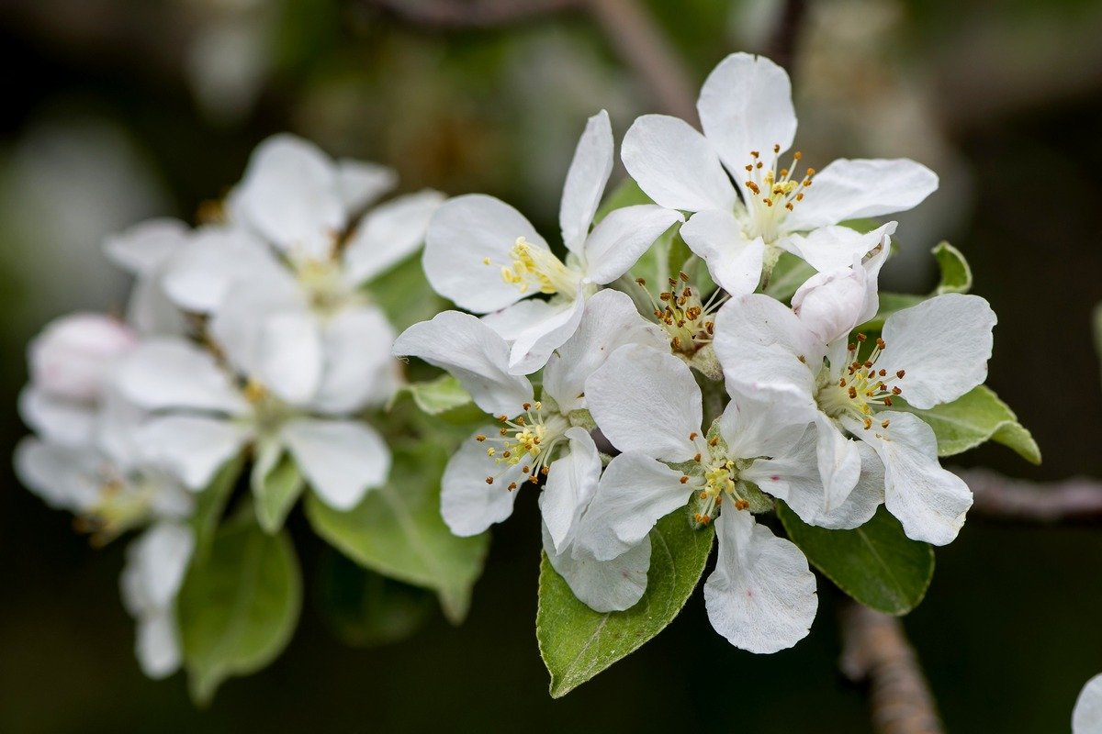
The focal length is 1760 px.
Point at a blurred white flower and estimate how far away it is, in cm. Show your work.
Location: (303, 274)
Endpoints: (298, 402), (308, 144)
Size in pixels = √((308 - 298)² + (402 - 144)²) = 258 px
True size ≈ 4.5 cm
Distance from the camera = focal length × true size / size in pixels = 1760 × 4.5 / 258 = 30.7 cm
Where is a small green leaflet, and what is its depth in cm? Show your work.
Location: (238, 605)
Endpoints: (200, 704), (263, 531)
Size in pixels = √((263 - 200)² + (704 - 531)²) = 184 px
True size ≈ 3.2 cm
Distance from the camera = focal length × true size / size in pixels = 1760 × 3.2 / 184 = 30.6 cm
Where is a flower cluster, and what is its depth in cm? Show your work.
Location: (699, 358)
Endpoints: (412, 327), (976, 384)
Size in pixels = √((976 - 412)² + (384 - 327)²) = 567 px
True size ≈ 7.5 cm
Distance from the camera = focal length × true size / size in pixels = 1760 × 7.5 / 567 = 23.3 cm
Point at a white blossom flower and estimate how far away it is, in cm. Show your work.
Location: (535, 437)
Endpoints: (480, 320), (593, 606)
Size in pixels = √((593 - 480)² + (606 - 320)²) = 308 px
True size ≈ 4.1 cm
Distance from the camera = focal length × true size / size in pixels = 1760 × 4.1 / 308 = 23.4 cm
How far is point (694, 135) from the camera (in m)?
0.244
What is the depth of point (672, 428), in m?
0.230
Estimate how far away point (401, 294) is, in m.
0.307
